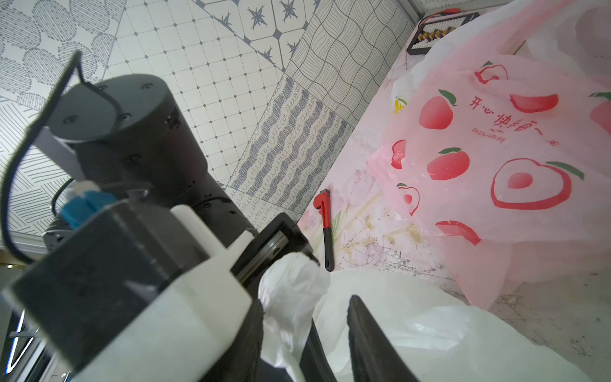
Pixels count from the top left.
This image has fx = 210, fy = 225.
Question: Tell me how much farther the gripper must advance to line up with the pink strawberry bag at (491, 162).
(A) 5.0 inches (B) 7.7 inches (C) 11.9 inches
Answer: (B)

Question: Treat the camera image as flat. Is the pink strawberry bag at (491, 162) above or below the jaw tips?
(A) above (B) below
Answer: (A)

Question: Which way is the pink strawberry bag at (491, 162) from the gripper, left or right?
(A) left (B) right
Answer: (B)

